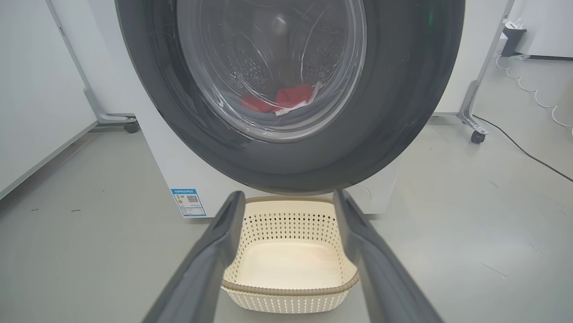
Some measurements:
<question>What's the as-the-crow-flies distance from the spot at pixel (498, 247) to the spot at pixel (164, 193)?
(1) 98.3 cm (2) 147.8 cm (3) 222.1 cm (4) 333.8 cm</question>
<answer>(1) 98.3 cm</answer>
<question>What's the camera's distance to the spot at pixel (51, 275)?
(1) 51.3 cm (2) 23.9 cm (3) 35.0 cm</question>
<answer>(1) 51.3 cm</answer>
<question>Need depth of the spot at pixel (436, 159) from the camera.
(1) 43.7 cm (2) 87.9 cm (3) 176.8 cm</question>
<answer>(2) 87.9 cm</answer>
